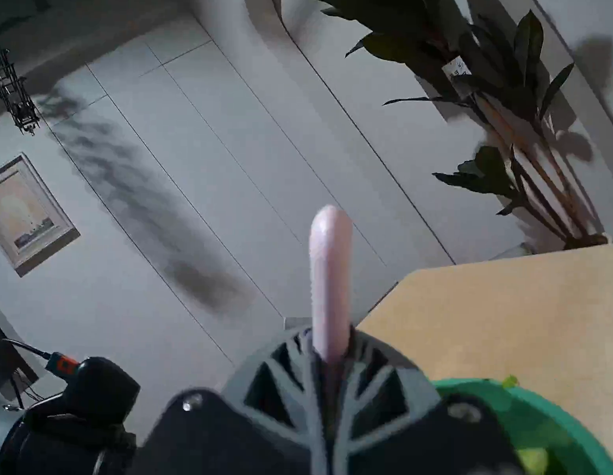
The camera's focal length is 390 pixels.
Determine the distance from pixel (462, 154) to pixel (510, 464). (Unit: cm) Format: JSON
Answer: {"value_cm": 195}
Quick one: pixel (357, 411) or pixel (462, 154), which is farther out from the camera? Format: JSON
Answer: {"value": "pixel (462, 154)"}
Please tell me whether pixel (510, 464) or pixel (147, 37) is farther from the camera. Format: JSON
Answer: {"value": "pixel (147, 37)"}
